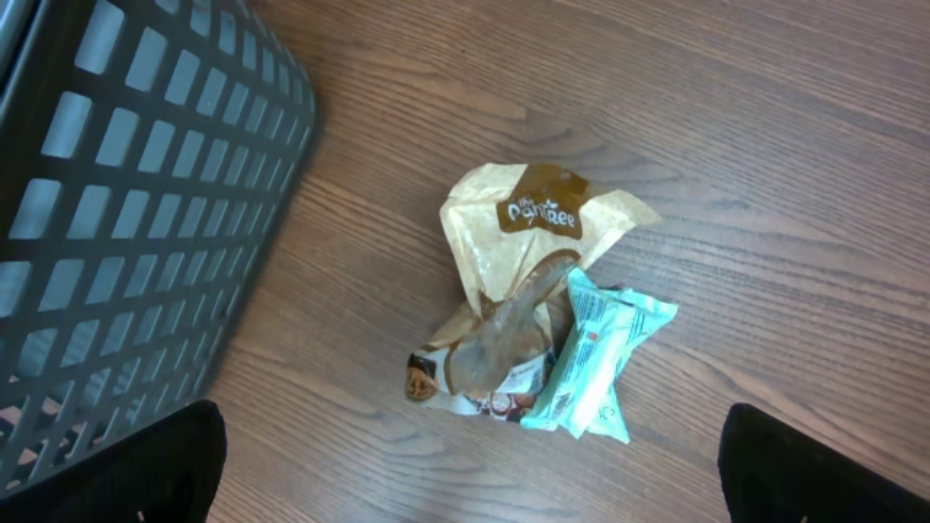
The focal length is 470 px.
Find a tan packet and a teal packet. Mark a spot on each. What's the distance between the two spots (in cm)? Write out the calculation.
Tan packet: pixel (528, 217), depth ≈ 31.2 cm
Teal packet: pixel (618, 314), depth ≈ 33.4 cm
Offset in the image plane ≈ 9.4 cm
Depth offset = 33.4 - 31.2 = 2.2 cm
Straight-line distance = √(offset in the image plane² + depth offset²) = √(9.4² + 2.2²) = 9.7 cm
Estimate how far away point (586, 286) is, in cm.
35.2
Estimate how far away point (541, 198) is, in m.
0.315
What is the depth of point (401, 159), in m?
0.401
